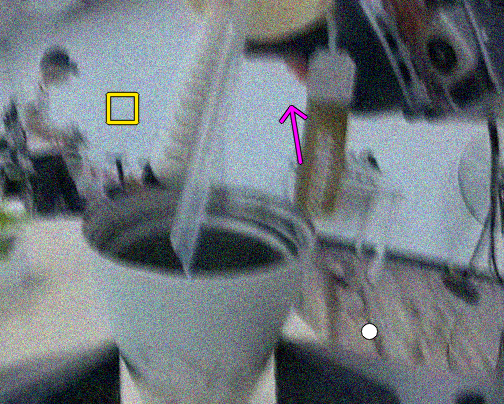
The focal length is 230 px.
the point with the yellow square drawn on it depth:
234 centimeters
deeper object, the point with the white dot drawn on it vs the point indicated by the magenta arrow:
The point indicated by the magenta arrow
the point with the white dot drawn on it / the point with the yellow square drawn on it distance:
315 centimeters
